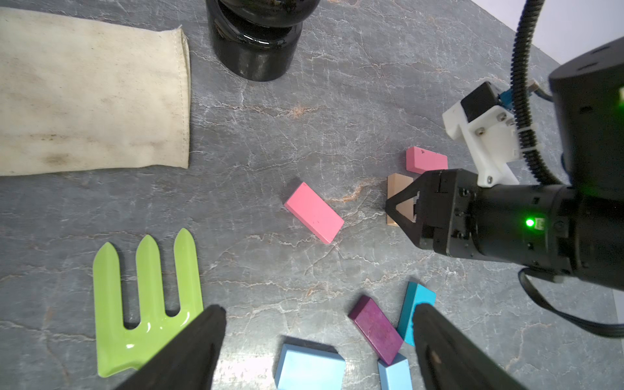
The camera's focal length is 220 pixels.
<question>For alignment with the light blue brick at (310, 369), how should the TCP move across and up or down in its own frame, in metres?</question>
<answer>Move the gripper 0.003 metres left and 0.134 metres down.</answer>
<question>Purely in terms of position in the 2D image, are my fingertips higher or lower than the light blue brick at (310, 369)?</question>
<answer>In the 2D image, the fingertips appear higher than the light blue brick at (310, 369).</answer>
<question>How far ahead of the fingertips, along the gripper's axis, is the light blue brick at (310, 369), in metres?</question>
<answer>Estimated 0.046 metres.</answer>
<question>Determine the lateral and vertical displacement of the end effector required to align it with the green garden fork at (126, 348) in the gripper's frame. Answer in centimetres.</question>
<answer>You'd move 13.9 centimetres left and 8.2 centimetres down.</answer>
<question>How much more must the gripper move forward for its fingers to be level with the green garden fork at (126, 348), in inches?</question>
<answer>Approx. 1.3 inches.</answer>
